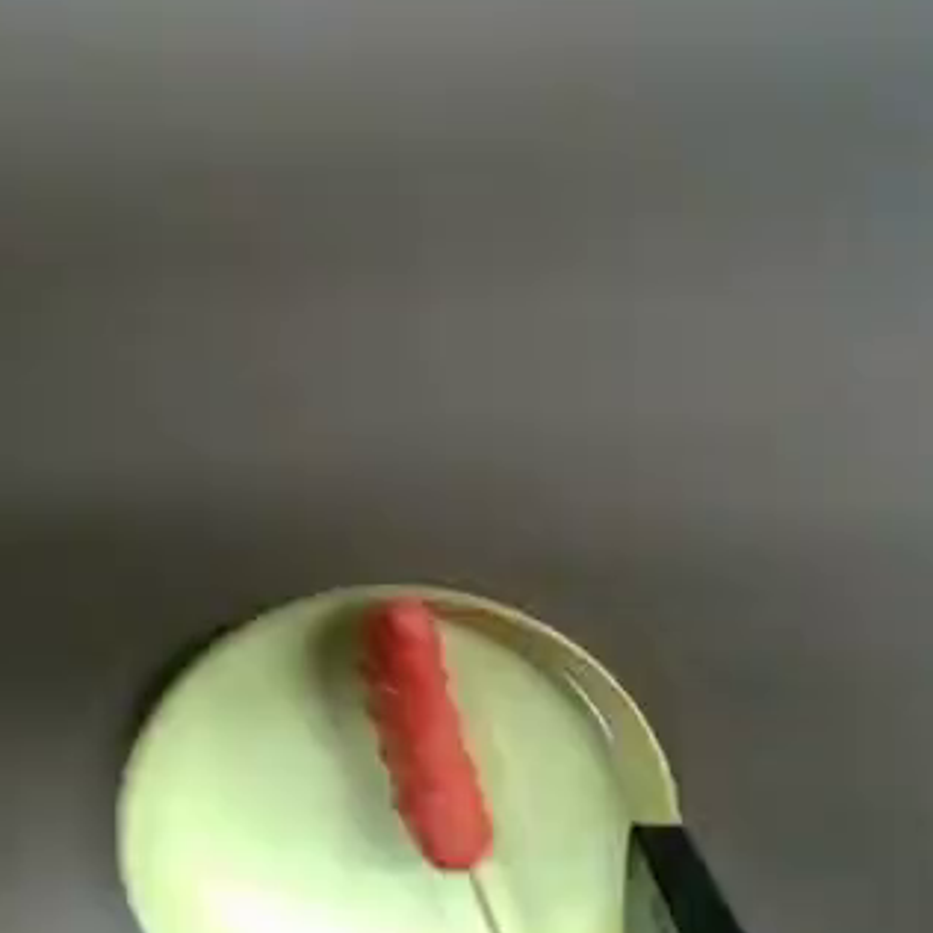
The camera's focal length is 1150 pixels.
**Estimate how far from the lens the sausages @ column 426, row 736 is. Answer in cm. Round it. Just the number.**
36

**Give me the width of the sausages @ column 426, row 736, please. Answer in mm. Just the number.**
26

